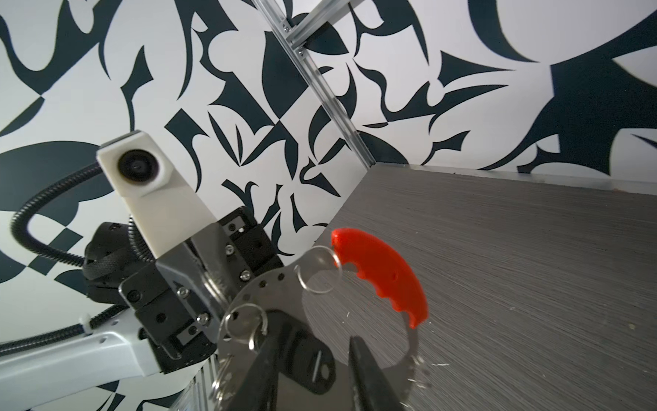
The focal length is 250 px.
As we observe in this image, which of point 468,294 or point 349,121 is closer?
point 468,294

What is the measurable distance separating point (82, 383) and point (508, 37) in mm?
648

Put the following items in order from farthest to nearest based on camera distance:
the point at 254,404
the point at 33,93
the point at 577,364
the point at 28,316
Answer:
the point at 28,316 → the point at 33,93 → the point at 577,364 → the point at 254,404

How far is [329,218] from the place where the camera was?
0.827 m

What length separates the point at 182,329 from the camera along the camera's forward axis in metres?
0.170

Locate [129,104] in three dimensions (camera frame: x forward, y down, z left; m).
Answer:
(0.499, -0.201, 0.423)

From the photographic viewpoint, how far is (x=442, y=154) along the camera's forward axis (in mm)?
610

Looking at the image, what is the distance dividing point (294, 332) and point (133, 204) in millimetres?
130

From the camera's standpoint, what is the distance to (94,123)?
1.554 ft

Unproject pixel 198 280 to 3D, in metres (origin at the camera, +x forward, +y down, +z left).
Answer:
(0.124, 0.037, 0.068)

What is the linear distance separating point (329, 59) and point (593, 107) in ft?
1.635

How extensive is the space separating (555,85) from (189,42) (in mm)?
680

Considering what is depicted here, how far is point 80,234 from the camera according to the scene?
49.0 centimetres

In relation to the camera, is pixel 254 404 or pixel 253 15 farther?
pixel 253 15

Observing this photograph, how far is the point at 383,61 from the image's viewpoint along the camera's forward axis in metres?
0.524

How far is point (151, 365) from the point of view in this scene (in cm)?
24.1

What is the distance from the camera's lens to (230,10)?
0.569 metres

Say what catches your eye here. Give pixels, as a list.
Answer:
- curved silver band [259, 289]
- black key [312, 365]
- keyring [244, 324]
- orange-red grip [381, 278]
